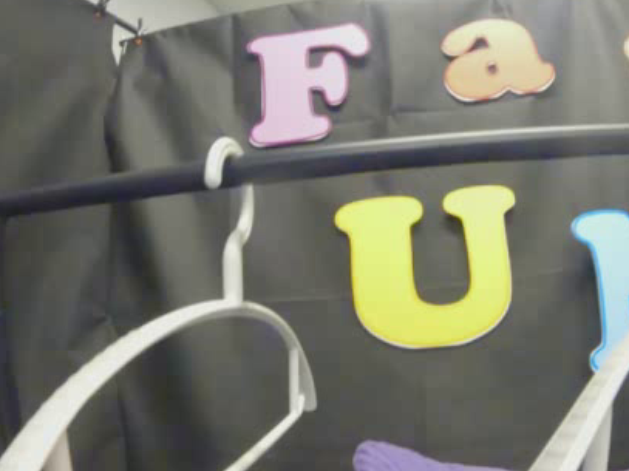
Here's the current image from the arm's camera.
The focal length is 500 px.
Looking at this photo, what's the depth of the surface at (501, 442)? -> 70.9 centimetres.
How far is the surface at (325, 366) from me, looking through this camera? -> 85.1 centimetres.
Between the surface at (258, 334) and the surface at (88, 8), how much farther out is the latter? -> 23.1 centimetres.
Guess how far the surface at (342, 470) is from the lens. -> 78.0 centimetres.
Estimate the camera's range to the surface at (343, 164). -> 24.1 centimetres.
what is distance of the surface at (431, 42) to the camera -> 100.2 centimetres.
